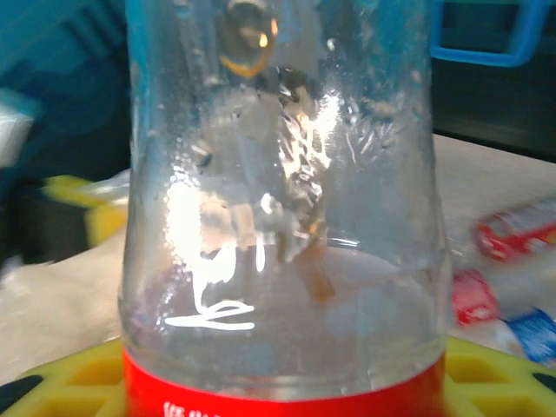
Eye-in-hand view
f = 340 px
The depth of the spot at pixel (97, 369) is 0.07 metres.
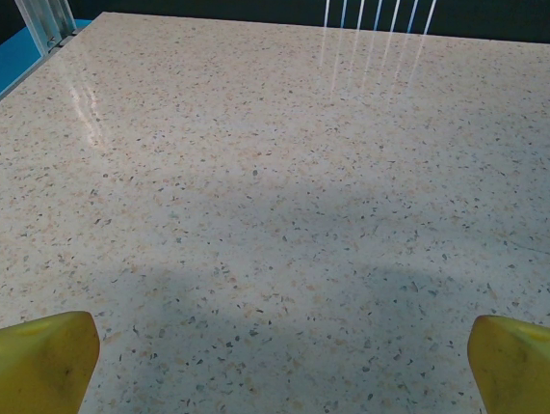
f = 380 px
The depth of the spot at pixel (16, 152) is 0.26 metres.
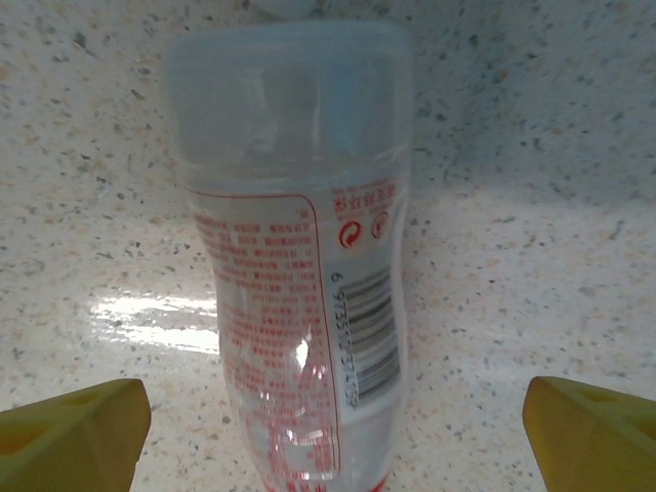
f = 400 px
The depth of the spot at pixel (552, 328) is 0.16 metres.
